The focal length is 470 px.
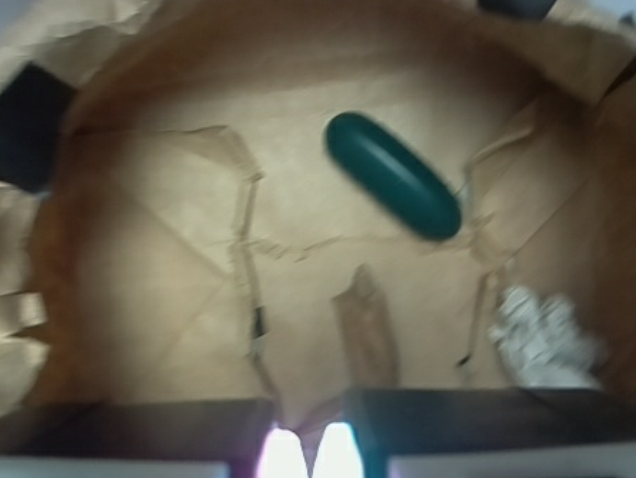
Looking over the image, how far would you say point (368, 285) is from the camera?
0.222m

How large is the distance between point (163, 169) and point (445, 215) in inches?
5.11

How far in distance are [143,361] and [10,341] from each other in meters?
0.090

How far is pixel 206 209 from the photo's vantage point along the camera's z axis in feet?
0.729

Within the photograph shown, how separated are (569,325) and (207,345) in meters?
0.160

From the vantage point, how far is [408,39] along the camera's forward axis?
0.674 feet

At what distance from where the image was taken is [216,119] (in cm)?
21.7

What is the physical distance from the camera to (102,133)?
0.724 ft

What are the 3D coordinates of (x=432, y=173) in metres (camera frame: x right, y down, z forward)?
(0.048, -0.027, 0.201)

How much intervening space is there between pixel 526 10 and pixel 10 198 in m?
0.153

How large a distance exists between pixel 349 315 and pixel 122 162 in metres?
0.131

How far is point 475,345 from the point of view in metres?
0.220

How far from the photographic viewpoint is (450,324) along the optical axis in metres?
0.221

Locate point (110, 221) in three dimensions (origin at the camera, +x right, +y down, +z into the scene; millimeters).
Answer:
(-101, -9, 224)

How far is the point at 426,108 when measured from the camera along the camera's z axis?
212 millimetres

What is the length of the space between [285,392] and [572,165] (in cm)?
16.6

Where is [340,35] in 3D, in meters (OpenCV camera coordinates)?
(0.010, -0.087, 0.205)

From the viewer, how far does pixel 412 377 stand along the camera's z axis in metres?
0.223
